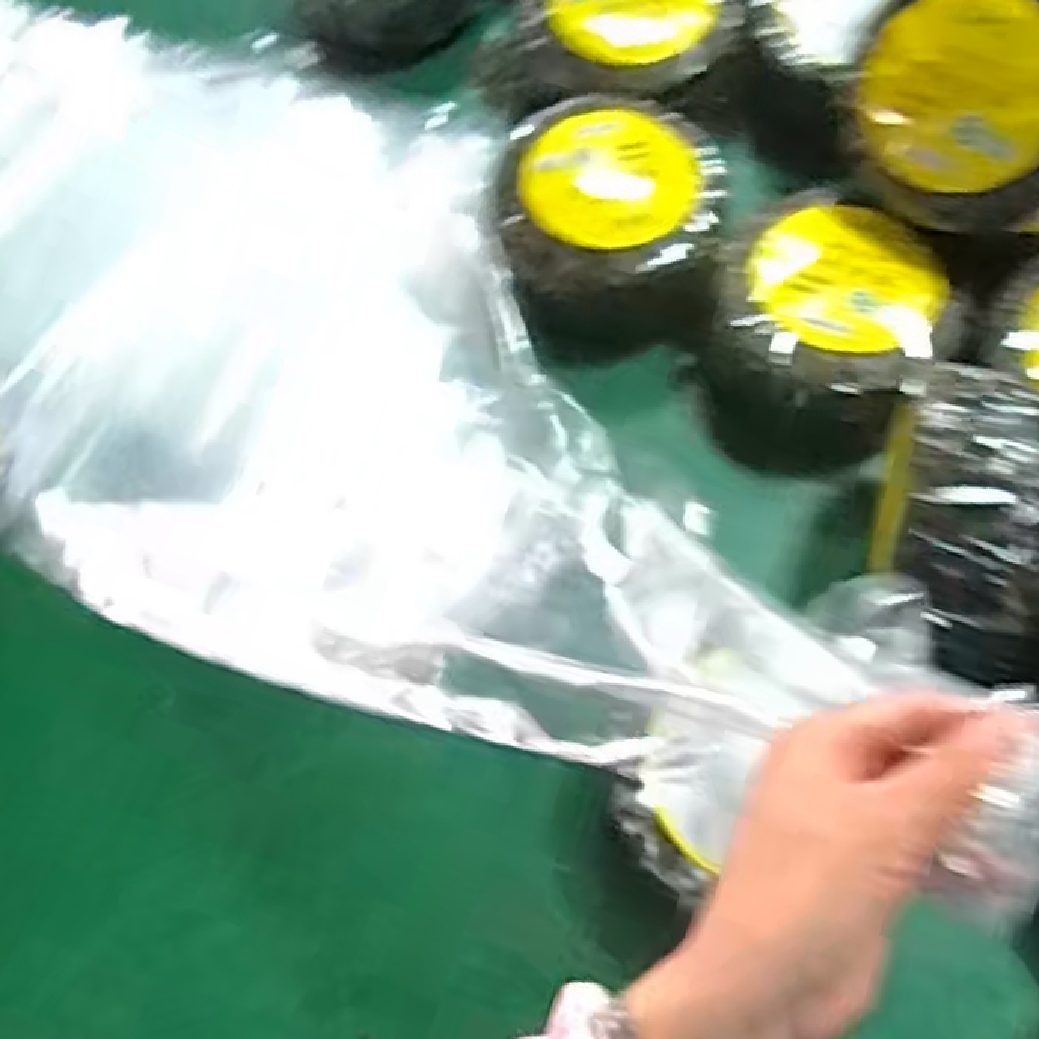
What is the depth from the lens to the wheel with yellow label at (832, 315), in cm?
92.4
